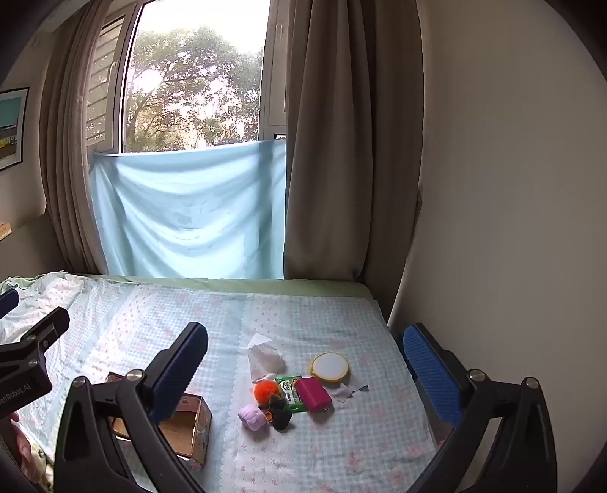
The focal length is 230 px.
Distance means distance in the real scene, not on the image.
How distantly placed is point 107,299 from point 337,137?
127.1 centimetres

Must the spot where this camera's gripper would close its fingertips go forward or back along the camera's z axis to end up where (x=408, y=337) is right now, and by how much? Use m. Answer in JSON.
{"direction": "back", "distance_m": 0.020}

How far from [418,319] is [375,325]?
9.02 inches

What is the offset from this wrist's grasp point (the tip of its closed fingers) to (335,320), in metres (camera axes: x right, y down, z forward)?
(0.116, 0.193, 0.720)

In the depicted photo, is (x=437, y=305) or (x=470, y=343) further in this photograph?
(x=437, y=305)

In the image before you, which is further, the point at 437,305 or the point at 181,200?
the point at 181,200

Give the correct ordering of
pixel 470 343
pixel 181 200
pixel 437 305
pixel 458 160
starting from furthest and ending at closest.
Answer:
pixel 181 200, pixel 437 305, pixel 458 160, pixel 470 343

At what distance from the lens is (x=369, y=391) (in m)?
0.577

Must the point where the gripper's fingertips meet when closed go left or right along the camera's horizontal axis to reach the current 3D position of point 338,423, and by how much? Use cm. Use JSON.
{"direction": "right", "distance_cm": 8.8}

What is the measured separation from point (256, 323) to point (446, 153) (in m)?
0.937

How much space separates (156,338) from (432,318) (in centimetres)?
105.0

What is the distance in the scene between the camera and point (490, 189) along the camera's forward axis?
480mm

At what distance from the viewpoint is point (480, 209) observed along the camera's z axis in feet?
1.750

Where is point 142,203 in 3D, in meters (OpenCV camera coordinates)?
(-0.917, -0.320, 1.062)

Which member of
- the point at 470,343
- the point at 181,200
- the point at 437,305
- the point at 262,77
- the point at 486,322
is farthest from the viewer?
the point at 181,200

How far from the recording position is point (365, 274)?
3.583 feet

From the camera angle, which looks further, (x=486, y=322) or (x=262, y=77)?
(x=262, y=77)

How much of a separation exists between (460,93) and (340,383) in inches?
40.25

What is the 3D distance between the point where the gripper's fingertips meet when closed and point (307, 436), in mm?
526

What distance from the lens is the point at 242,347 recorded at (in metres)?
0.723

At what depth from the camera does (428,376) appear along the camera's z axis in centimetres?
8.3

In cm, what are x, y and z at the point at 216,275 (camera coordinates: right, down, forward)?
(-51.3, 9.7, 130.5)

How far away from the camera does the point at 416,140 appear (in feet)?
2.562

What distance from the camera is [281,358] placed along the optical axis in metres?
0.674

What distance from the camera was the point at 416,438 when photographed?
0.417m

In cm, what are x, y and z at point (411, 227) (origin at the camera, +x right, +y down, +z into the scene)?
(46.6, -13.9, 92.9)

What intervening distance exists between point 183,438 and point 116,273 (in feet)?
4.295
